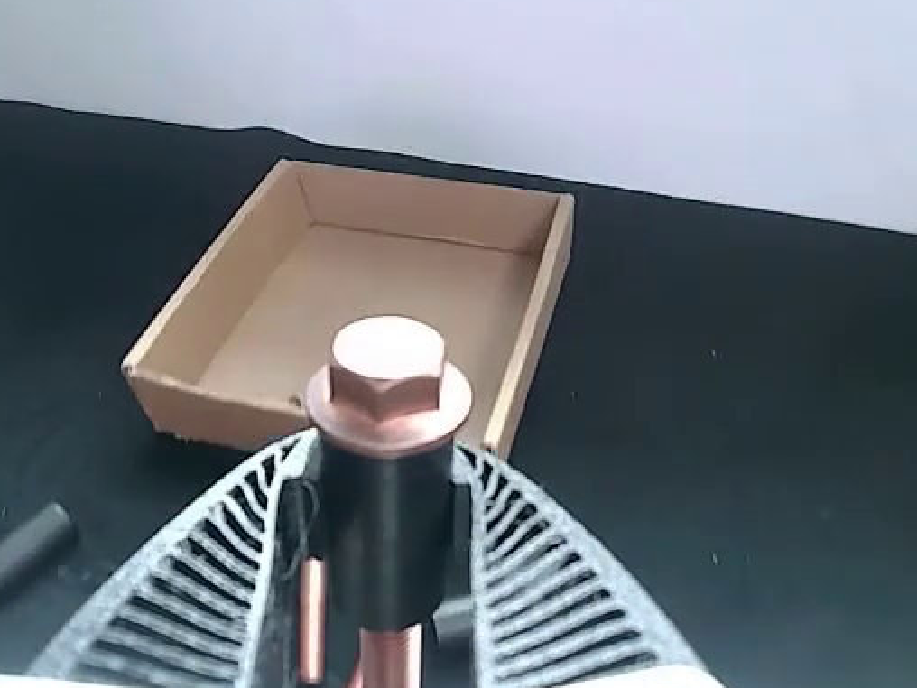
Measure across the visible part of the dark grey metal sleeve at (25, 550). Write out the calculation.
Real span ≈ 1.7 cm
Edge pixels: (11, 531), (38, 567)
Apparent span = sqrt((38 - 11)^2 + (567 - 531)^2) = 45 px
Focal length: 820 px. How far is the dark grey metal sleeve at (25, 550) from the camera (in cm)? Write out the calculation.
Depth = focal length * real span / apparent span = 820 * 1.7 / 45 = 31.0 cm
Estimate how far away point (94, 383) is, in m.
0.395
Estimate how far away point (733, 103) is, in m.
0.420
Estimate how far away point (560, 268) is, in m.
0.398
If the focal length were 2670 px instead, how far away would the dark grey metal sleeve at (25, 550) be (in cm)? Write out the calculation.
Depth = focal length * real span / apparent span = 2670 * 1.7 / 45 = 100.9 cm
